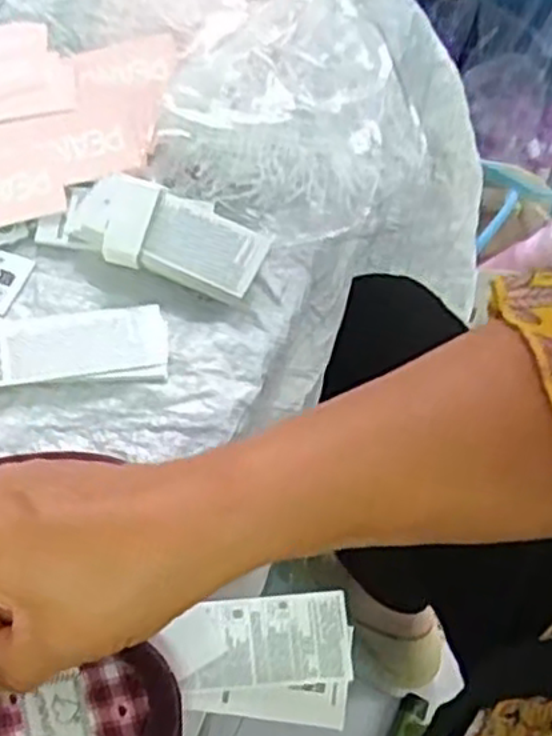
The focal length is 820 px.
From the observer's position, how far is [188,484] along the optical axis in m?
0.273

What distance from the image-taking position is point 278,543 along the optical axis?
0.270 meters

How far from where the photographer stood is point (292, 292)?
0.469 m

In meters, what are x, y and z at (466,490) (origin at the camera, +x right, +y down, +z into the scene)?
(0.065, 0.045, 0.293)

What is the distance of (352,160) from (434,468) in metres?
0.251

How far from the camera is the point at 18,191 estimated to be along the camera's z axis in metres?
0.469

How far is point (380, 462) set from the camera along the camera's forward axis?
28.6cm

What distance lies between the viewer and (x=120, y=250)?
44.0 cm

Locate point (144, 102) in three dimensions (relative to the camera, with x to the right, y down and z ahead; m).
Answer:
(-0.080, -0.149, 0.508)

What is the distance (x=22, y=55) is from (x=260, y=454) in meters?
0.365

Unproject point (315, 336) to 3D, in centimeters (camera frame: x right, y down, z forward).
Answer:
(2.1, -1.4, 50.8)

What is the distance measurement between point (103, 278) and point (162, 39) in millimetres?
171

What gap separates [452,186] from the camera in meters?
0.739

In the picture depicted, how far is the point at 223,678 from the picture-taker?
33.7cm

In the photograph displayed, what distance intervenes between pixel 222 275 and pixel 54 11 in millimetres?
248

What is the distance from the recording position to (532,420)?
0.294 meters
